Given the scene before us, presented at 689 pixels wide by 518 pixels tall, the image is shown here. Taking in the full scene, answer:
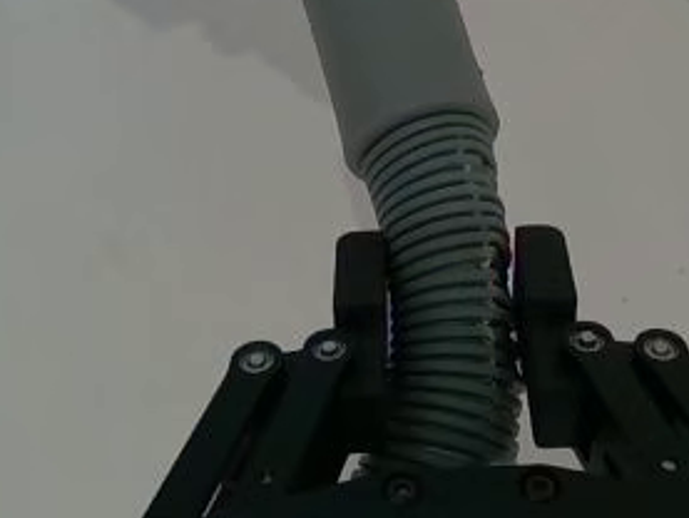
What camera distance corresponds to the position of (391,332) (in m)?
0.158

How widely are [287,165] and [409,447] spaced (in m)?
0.195

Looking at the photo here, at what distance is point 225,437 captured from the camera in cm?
13.9

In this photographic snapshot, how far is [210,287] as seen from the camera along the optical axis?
0.997 ft

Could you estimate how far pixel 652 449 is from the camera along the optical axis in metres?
0.131

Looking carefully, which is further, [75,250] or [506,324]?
[75,250]

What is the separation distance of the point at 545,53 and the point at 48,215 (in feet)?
0.660

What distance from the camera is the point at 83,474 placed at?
26.7 centimetres

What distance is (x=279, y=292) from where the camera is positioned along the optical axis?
12.24 inches

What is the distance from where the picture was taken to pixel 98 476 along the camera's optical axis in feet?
0.878

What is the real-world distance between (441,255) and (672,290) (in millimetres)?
188

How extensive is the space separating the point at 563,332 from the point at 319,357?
0.038m

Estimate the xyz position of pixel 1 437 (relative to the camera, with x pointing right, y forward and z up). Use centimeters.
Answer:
(-8.9, 26.8, -4.6)

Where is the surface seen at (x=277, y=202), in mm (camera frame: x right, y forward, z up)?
(-22, 328, 19)

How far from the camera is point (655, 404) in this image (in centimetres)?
14.0

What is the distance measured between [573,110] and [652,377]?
243 mm

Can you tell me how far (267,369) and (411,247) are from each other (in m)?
0.032

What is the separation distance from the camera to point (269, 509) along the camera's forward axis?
11.8cm

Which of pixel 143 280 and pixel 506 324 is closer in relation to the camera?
pixel 506 324

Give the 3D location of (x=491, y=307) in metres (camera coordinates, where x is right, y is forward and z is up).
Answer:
(0.024, 0.158, -0.008)

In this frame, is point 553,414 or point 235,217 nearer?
point 553,414
